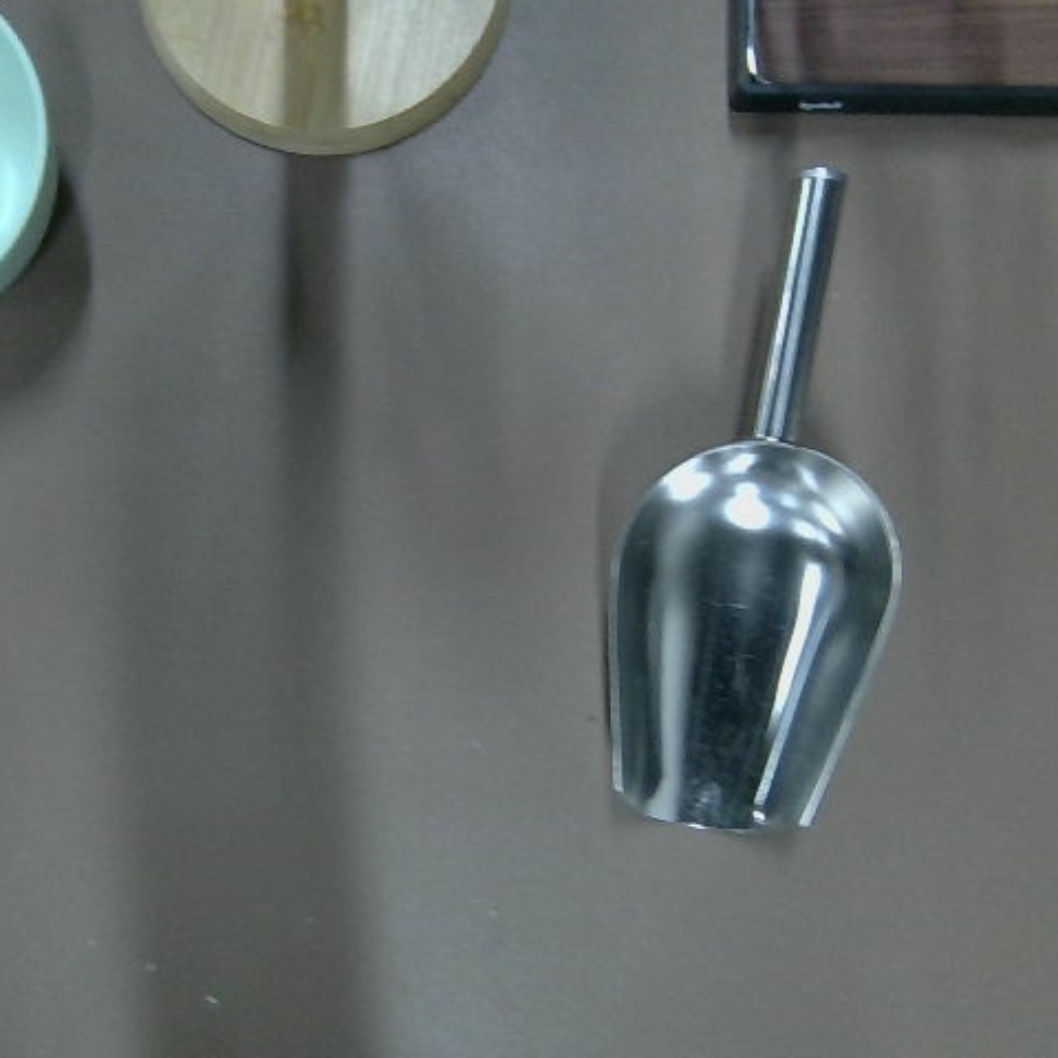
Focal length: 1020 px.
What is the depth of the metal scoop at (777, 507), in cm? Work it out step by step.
Real size ≈ 8.4 cm
Opposite edges: (673, 467), (899, 554)
Size in the image = √((899 - 673)² + (554 - 467)²) = 242 px
Distance = focal length × real size / size in the image = 1020 × 8.4 / 242 = 35.4 cm
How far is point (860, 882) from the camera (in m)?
0.388
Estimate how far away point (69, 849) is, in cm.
39.7
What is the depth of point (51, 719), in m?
0.400
